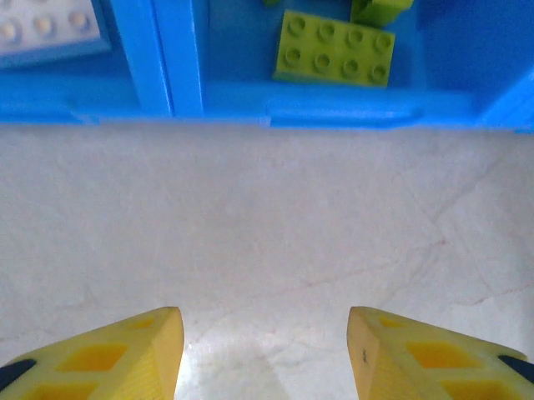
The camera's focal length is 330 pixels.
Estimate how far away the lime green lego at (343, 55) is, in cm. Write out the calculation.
Real size ≈ 6.2 cm
Edge pixels: (279, 44), (390, 63)
Size in the image = √((390 − 279)² + (63 − 44)²) = 113 px
Depth = focal length × real size / size in the image = 330 × 6.2 / 113 = 18.1 cm
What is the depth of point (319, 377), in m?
0.22
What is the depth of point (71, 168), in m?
0.19
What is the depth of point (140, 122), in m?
0.19
